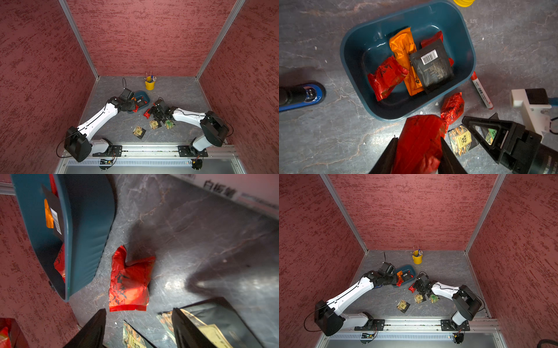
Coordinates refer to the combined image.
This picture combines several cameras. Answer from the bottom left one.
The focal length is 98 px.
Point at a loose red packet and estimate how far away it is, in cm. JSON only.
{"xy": [130, 282], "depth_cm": 10.1}
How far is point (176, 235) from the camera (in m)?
0.10
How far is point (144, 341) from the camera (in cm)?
18.9
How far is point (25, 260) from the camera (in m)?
0.47
